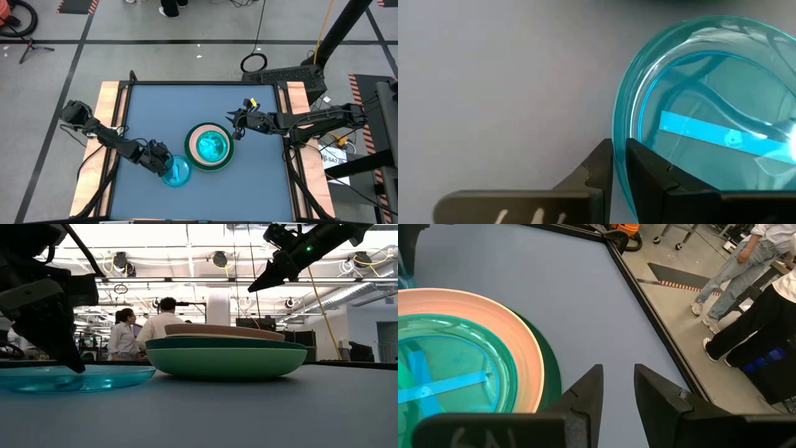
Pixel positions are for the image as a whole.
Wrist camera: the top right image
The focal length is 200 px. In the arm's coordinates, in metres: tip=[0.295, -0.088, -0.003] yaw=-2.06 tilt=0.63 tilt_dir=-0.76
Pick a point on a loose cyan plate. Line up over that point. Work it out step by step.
Loose cyan plate: at (709, 124)
Spot straight below the gripper: (614, 150)
Error right in the image ≈ 0.063 m
Error up in the image ≈ 0.016 m
Image right, in the arm's axes = (cos(yaw), sin(yaw)) = (cos(-2.06), sin(-2.06)) = (-0.470, -0.883)
Image up, in the arm's axes = (-sin(yaw), cos(yaw)) = (0.883, -0.470)
Move = error right × image right + error up × image up = 0.063 × (-0.470, -0.883) + 0.016 × (0.883, -0.470) = (-0.015, -0.063) m
Goal = tip + move = (0.295, -0.088) + (-0.015, -0.063) = (0.280, -0.151) m
Distance to move = √((-0.015)² + (-0.063)²) = 0.065 m
Lined up before the move (within 0.02 m)? 0.065 ≥ 0.02, so no
